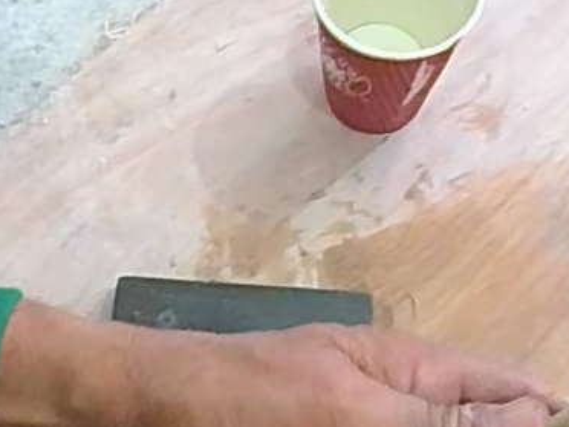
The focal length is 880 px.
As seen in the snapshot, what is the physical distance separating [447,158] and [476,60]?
7.6 centimetres

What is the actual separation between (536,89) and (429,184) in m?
0.10

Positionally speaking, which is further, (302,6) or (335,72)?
(302,6)

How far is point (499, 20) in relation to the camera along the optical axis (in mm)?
592

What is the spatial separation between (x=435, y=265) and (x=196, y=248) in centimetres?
14.6

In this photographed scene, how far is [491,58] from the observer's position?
584 mm

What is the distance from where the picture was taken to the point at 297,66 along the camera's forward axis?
578mm

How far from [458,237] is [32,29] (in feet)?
1.06

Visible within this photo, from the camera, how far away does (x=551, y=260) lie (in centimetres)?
53.8

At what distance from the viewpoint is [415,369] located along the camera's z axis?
0.29m

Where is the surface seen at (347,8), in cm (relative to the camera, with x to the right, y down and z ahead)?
(3.8, -12.2, 51.9)

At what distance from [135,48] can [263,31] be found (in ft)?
0.29

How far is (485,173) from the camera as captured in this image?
55.6cm

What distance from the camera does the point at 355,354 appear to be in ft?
0.94

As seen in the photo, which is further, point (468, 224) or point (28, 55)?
point (28, 55)

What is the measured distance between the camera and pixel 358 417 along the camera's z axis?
0.859 ft

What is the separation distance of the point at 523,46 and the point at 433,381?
35.9cm

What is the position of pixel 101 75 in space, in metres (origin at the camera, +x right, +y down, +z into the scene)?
(-0.121, -0.091, 0.575)

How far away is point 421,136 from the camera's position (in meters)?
0.56

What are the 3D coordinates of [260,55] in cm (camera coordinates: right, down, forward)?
(-1.6, -10.6, 58.4)

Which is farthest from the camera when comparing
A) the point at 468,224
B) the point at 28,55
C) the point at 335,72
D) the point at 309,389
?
the point at 28,55

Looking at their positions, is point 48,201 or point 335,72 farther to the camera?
point 48,201

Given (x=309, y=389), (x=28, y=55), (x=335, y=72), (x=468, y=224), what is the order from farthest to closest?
1. (x=28, y=55)
2. (x=468, y=224)
3. (x=335, y=72)
4. (x=309, y=389)
